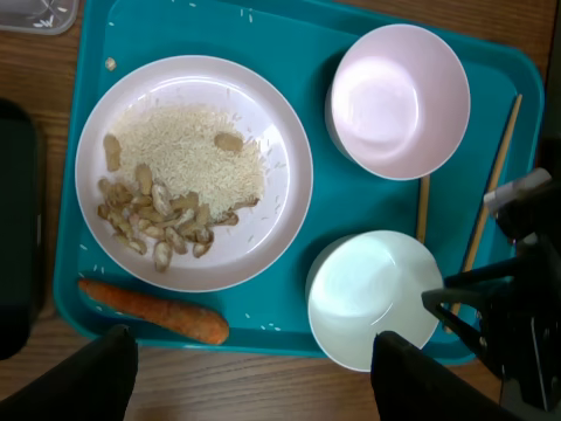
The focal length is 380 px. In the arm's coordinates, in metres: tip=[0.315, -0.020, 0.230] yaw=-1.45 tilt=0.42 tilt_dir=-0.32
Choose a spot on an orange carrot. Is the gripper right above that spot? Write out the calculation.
Orange carrot: at (188, 319)
Going straight down, the gripper lands at: (205, 231)
Gap right in the image ≈ -0.015 m
Gap up in the image ≈ -0.070 m
Image right, in the arm's axes = (cos(yaw), sin(yaw)) = (cos(-1.45), sin(-1.45)) = (0.121, -0.993)
Image up, in the arm's axes = (-sin(yaw), cos(yaw)) = (0.993, 0.121)
Move = gap right · image right + gap up · image up = -0.015 · (0.121, -0.993) + (-0.070) · (0.993, 0.121) = (-0.071, 0.006) m
Goal = tip + move = (0.315, -0.020) + (-0.071, 0.006) = (0.244, -0.014) m
Length of the move = √((-0.071)² + 0.006²) = 0.071 m
Lined up (within 0.02 m)? 0.071 ≥ 0.02, so no
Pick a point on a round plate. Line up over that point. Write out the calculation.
Round plate: at (186, 80)
Going straight down, the gripper lands at: (205, 231)
Gap right in the image ≈ -0.015 m
Gap up in the image ≈ 0.121 m
Image right, in the arm's axes = (cos(yaw), sin(yaw)) = (cos(-1.45), sin(-1.45)) = (0.121, -0.993)
Image up, in the arm's axes = (-sin(yaw), cos(yaw)) = (0.993, 0.121)
Move = gap right · image right + gap up · image up = -0.015 · (0.121, -0.993) + 0.121 · (0.993, 0.121) = (0.118, 0.030) m
Goal = tip + move = (0.315, -0.020) + (0.118, 0.030) = (0.433, 0.010) m
Length of the move = √(0.118² + 0.030²) = 0.122 m
Lined up to begin with (within 0.02 m)? 0.122 ≥ 0.02, so no
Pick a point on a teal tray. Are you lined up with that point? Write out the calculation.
Teal tray: at (297, 36)
Going straight down, the gripper lands at: (205, 231)
Gap right in the image ≈ 0.078 m
Gap up in the image ≈ 0.164 m
Image right, in the arm's axes = (cos(yaw), sin(yaw)) = (cos(-1.45), sin(-1.45)) = (0.121, -0.993)
Image up, in the arm's axes = (-sin(yaw), cos(yaw)) = (0.993, 0.121)
Move = gap right · image right + gap up · image up = 0.078 · (0.121, -0.993) + 0.164 · (0.993, 0.121) = (0.172, -0.058) m
Goal = tip + move = (0.315, -0.020) + (0.172, -0.058) = (0.487, -0.078) m
Length of the move = √(0.172² + (-0.058)²) = 0.182 m
Lined up (within 0.02 m)? 0.182 ≥ 0.02, so no
